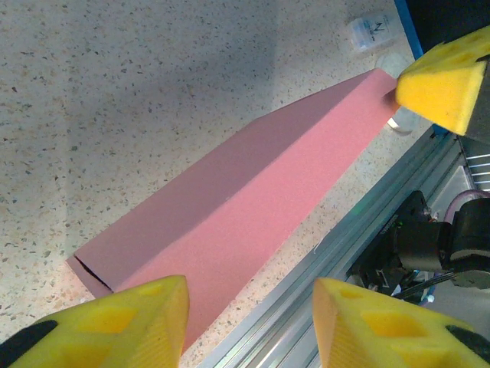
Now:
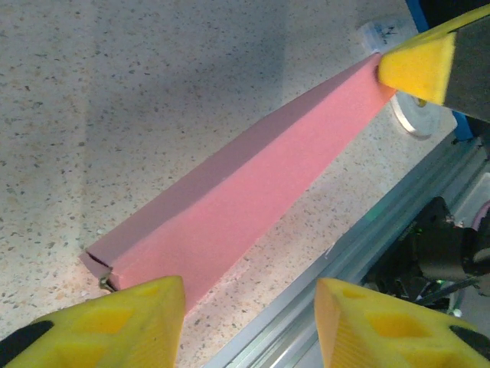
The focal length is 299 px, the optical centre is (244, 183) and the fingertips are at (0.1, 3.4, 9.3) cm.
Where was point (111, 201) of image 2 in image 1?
[107, 206]
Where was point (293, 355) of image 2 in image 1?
[282, 347]
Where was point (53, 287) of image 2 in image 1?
[51, 296]
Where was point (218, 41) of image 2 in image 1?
[211, 38]
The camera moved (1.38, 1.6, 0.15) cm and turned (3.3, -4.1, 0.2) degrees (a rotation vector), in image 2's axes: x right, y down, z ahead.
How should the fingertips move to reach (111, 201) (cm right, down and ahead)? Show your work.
Match in image 1: (107, 206)
Lens distortion: small
Without the rotation = (107, 206) rotated by (-3.3, 4.1, -0.2) degrees = (131, 223)
Shift in y = 223 - 201 = 22 px
Pixels from centre = 223 - 183 = 40 px
Depth = (focal length * move down - pixels from centre * move ahead) / shift = (299 * 1.6 - 40 * 0.15) / 22 = (478.4 - 6) / 22 = 472.4 / 22 = 21.5 cm
Right of the camera = (x - centre x) * depth / focal length = (111 - 244) * 21.5 / 299 = -9.6 cm
Down from the camera = (y - centre y) * depth / focal length = (201 - 183) * 21.5 / 299 = 1.3 cm
Offset = (right, down, depth) - fingertips = (-9.6, 1.3, 21.5) - (0.1, 3.4, 9.3) = (-9.7, -2.1, 12.2) cm
Between the fingers? no
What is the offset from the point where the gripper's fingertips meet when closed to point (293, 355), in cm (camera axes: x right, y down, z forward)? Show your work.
Match in image 1: (282, 347)
Lens distortion: small
Without the rotation = (282, 347) rotated by (-3.3, 4.1, -0.2) degrees = (306, 372)
Shift in y = 372 - 355 = 17 px
Pixels from centre = 372 - 183 = 189 px
Depth = (focal length * move down - pixels from centre * move ahead) / shift = (299 * 1.6 - 189 * 0.15) / 17 = (478.4 - 28.35) / 17 = 450.05 / 17 = 26.5 cm
Right of the camera ≈ 4.4 cm
Down from the camera ≈ 15.4 cm
Offset = (right, down, depth) - fingertips = (4.4, 15.4, 26.5) - (0.1, 3.4, 9.3) = (4.3, 12.0, 17.2) cm
Between the fingers? no
